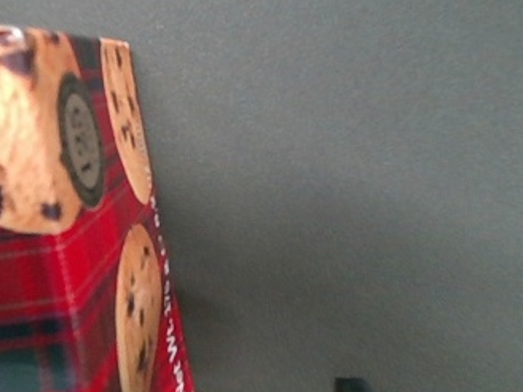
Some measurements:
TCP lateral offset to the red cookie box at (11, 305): Left: 0.7 inches.
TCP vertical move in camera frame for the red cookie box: Up.
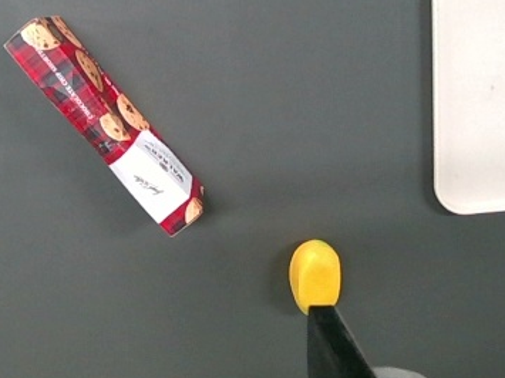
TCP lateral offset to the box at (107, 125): Left: 2.1 inches.
